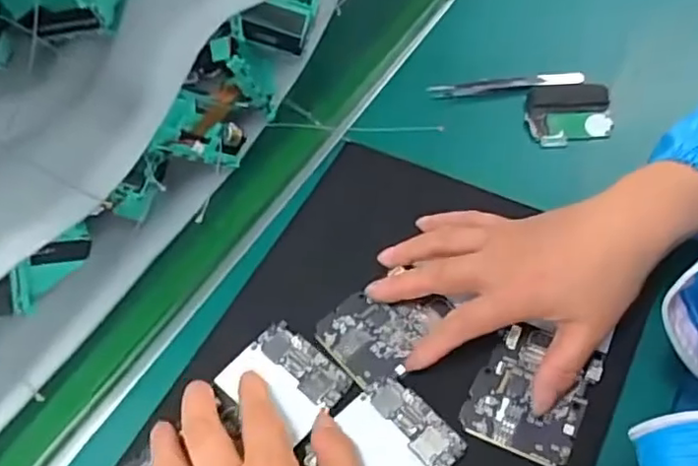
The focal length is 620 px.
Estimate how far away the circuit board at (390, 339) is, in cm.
39.1
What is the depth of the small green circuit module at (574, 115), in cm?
49.2
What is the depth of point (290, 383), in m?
0.369
